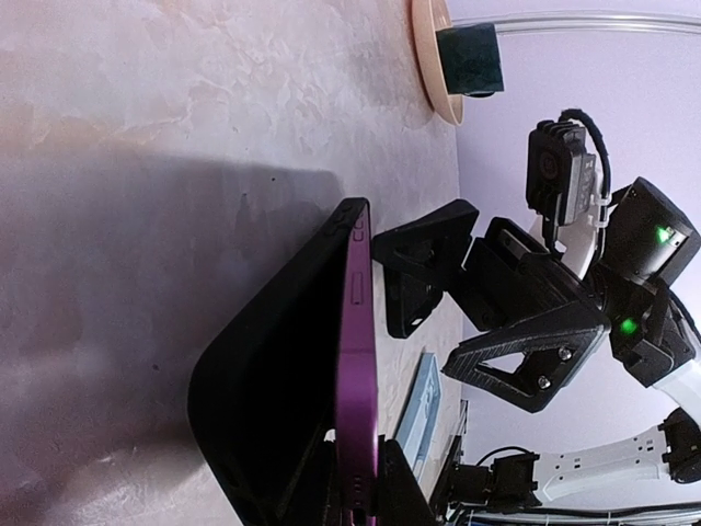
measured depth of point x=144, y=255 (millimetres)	96
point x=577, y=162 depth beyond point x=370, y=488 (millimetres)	97
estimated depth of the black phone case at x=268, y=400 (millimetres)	85
